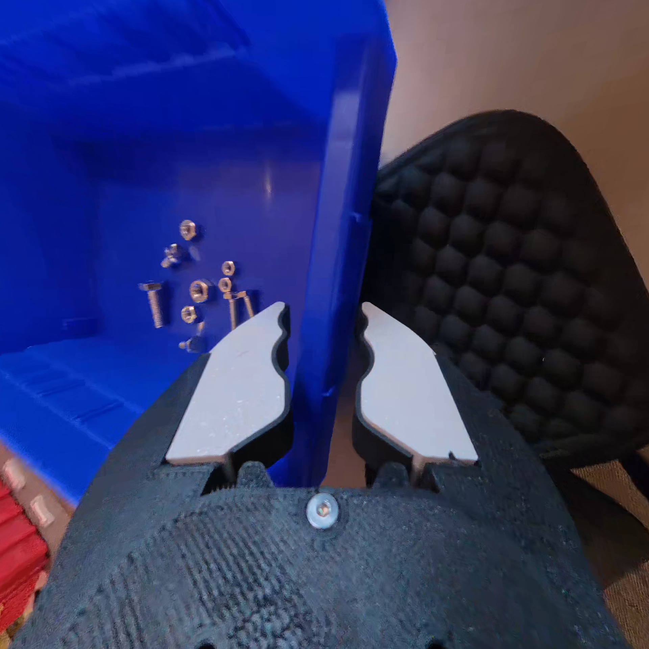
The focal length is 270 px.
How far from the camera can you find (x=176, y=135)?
0.193 m

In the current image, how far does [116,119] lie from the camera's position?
18.7 centimetres

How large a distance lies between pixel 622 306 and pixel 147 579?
178 millimetres

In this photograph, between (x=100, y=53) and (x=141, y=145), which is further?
(x=141, y=145)

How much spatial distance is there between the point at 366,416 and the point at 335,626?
0.040 meters

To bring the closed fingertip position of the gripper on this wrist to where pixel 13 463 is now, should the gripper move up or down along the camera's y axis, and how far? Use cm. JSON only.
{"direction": "down", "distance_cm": 18.6}

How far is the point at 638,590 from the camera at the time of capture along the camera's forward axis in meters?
0.813

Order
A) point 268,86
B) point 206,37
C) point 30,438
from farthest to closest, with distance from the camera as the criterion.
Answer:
1. point 30,438
2. point 268,86
3. point 206,37

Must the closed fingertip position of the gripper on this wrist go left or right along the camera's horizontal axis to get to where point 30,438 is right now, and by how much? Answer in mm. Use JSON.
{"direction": "left", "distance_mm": 161}

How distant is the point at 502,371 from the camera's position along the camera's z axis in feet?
0.449

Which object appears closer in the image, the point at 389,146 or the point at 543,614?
the point at 543,614

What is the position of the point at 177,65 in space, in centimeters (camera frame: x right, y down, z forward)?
(-6.6, -11.8, 12.3)

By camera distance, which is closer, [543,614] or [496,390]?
[543,614]

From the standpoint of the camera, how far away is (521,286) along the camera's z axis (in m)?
0.128

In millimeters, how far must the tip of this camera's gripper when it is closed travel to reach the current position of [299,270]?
42

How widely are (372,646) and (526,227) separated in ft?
0.490

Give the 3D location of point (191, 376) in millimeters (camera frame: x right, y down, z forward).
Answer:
(-41, 16, 84)

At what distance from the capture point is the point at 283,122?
15.9 cm

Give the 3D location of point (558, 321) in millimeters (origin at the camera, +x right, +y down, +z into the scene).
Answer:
(107, -1, 125)

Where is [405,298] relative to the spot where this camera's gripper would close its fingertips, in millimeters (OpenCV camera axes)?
(44, -5, 4)

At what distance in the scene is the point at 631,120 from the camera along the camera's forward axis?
11.9 centimetres

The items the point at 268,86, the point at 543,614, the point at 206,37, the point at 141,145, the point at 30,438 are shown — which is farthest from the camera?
the point at 141,145

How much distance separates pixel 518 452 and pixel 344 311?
0.241 ft

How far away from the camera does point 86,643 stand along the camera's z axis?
3.6 cm

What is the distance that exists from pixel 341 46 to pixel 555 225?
0.366ft

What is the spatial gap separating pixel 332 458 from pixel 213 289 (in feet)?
0.509

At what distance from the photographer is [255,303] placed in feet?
0.624
